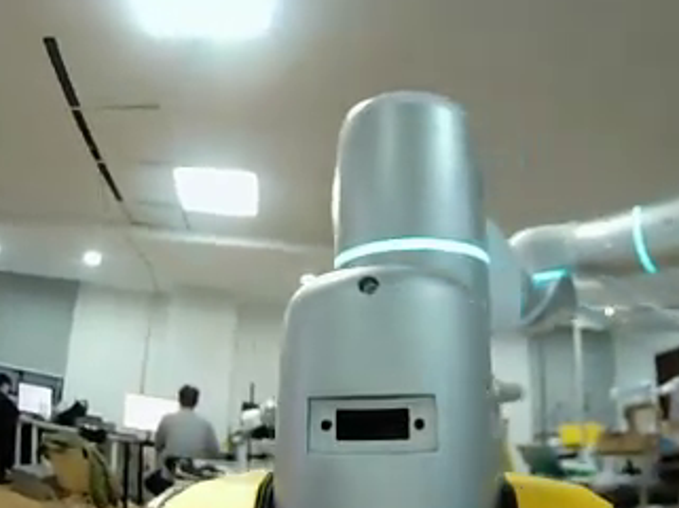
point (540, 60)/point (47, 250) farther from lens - point (47, 250)
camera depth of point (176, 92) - 2.24 metres
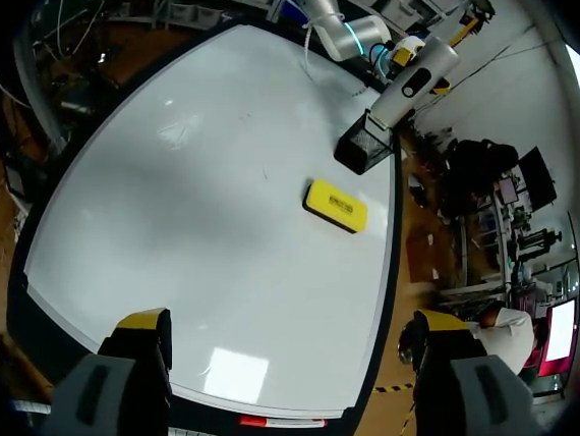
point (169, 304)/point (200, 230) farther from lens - point (200, 230)
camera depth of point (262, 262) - 0.28 metres
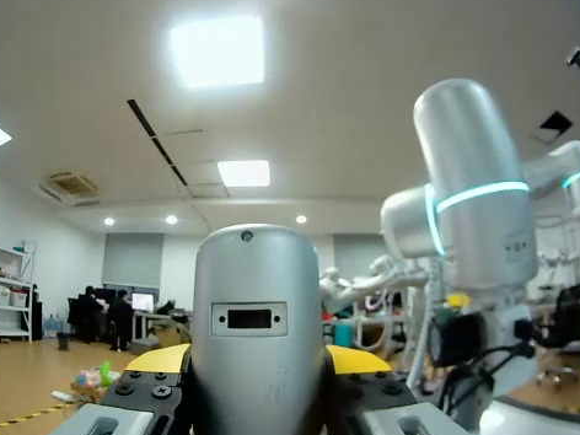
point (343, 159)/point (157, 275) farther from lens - point (157, 275)
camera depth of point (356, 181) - 3.52 metres
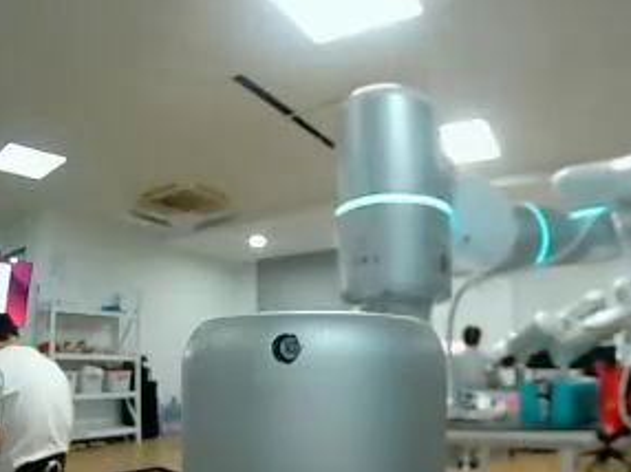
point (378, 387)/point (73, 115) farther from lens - point (73, 115)
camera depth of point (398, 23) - 2.23 metres
